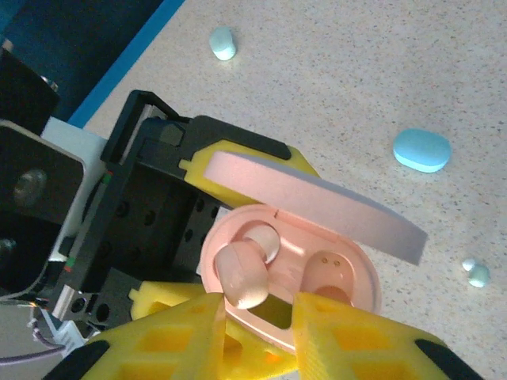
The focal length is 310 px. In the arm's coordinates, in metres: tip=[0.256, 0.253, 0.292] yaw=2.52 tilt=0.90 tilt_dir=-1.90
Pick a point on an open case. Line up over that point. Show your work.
Open case: pixel (360, 273)
Going straight down, the gripper lands at: (259, 308)
Gap right in the image ≈ 0.029 m
Gap up in the image ≈ 0.010 m
Image right, in the arm's axes = (cos(yaw), sin(yaw)) = (cos(2.52), sin(2.52)) = (-0.813, 0.582)
Image up, in the arm's axes = (-sin(yaw), cos(yaw)) = (-0.582, -0.813)
Move = gap right * image right + gap up * image up = 0.029 * (-0.813, 0.582) + 0.010 * (-0.582, -0.813) = (-0.029, 0.009) m
New position = tip + move = (0.256, 0.253) + (-0.029, 0.009) = (0.227, 0.262) m
Distance to move = sqrt((-0.029)^2 + 0.009^2) = 0.030 m
Lined up to begin with (within 0.02 m)? 0.030 >= 0.02, so no
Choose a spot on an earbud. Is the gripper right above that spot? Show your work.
Earbud: pixel (242, 276)
Going straight down, the gripper lands at: (259, 308)
Gap right in the image ≈ -0.002 m
Gap up in the image ≈ 0.008 m
Image right, in the arm's axes = (cos(yaw), sin(yaw)) = (cos(2.52), sin(2.52)) = (-0.813, 0.582)
Image up, in the arm's axes = (-sin(yaw), cos(yaw)) = (-0.582, -0.813)
Move = gap right * image right + gap up * image up = -0.002 * (-0.813, 0.582) + 0.008 * (-0.582, -0.813) = (-0.003, -0.008) m
New position = tip + move = (0.256, 0.253) + (-0.003, -0.008) = (0.253, 0.245) m
Distance to move = sqrt((-0.003)^2 + (-0.008)^2) = 0.009 m
Lined up (within 0.02 m)? 0.009 < 0.02, so yes
